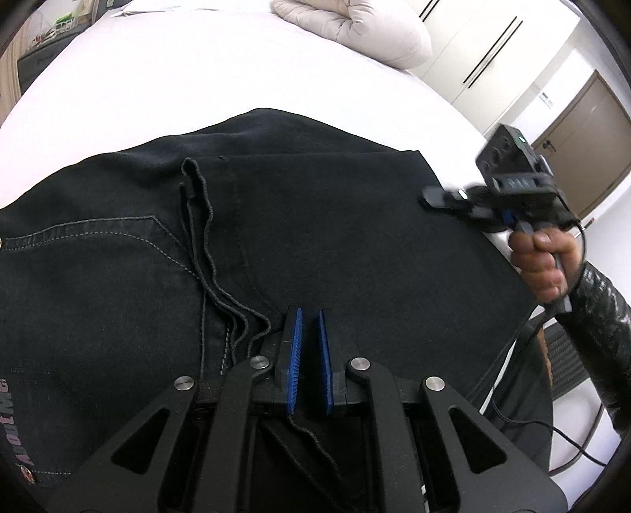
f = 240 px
<question>Can you tell me whether the spot at pixel x=475, y=118 or the spot at pixel x=357, y=301 is closer to the camera?</question>
<answer>The nearer one is the spot at pixel x=357, y=301.</answer>
<question>Can you tell me whether the spot at pixel x=293, y=181 or the spot at pixel x=225, y=110 is closer to the camera?</question>
<answer>The nearer one is the spot at pixel x=293, y=181.</answer>
<question>Can you tell me whether the spot at pixel x=195, y=171 or the spot at pixel x=390, y=287 is closer to the camera?</question>
<answer>The nearer one is the spot at pixel x=195, y=171.</answer>
<question>What's the as-the-crow-flies distance from the spot at pixel x=225, y=110 to the spot at pixel x=293, y=181, in inches?</question>
<answer>Straight line: 4.7 in.</answer>
<question>Tell me how far it is between the spot at pixel x=115, y=231 and the spot at pixel x=195, y=171. Report lengths in inches.</question>
<answer>Estimated: 2.5 in.</answer>
<question>Can you tell how far the spot at pixel x=115, y=231 is from the camera, in inches?</question>
<answer>4.3 in from the camera.</answer>
